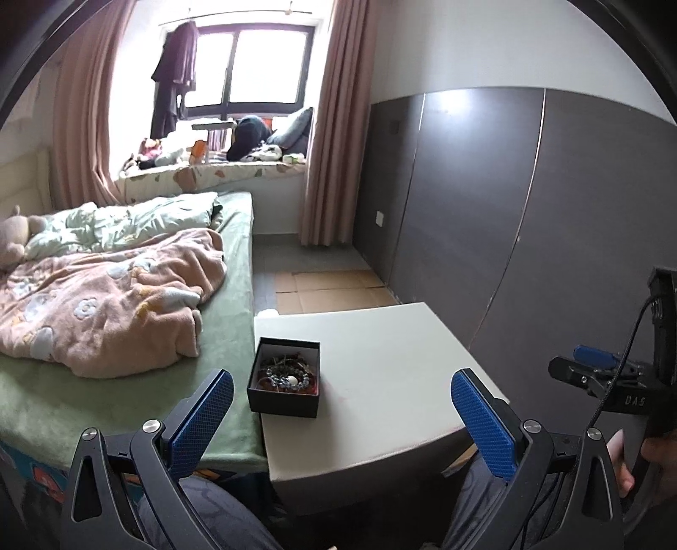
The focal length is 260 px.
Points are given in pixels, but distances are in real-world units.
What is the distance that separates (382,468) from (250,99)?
300.2 centimetres

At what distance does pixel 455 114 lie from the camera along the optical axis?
33.38 inches

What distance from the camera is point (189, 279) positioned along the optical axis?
1.841 ft

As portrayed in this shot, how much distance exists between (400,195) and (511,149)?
0.78 meters

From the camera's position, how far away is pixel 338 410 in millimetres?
384

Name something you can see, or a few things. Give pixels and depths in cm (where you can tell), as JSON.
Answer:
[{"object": "bed", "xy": [127, 394], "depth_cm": 31.5}, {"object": "black box", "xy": [284, 380], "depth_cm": 37.7}, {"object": "crumpled pink blanket", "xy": [106, 305]}, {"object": "white table", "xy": [381, 364], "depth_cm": 48.2}]

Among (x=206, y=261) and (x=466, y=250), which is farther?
(x=466, y=250)

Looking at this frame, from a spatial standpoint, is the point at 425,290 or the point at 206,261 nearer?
the point at 206,261

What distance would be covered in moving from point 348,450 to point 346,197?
1.78m

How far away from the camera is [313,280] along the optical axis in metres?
1.61

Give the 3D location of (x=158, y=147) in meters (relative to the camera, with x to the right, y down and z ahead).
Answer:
(-1.793, -1.443, 1.801)

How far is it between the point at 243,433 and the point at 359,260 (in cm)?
168.5

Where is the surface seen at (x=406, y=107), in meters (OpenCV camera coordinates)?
(0.375, -1.065, 1.174)

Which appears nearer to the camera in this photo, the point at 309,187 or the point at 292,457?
the point at 292,457

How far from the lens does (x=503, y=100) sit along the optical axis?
1.969 ft

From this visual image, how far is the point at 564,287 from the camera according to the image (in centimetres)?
54.0

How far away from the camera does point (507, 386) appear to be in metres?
0.75

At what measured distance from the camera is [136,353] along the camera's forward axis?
13.50 inches
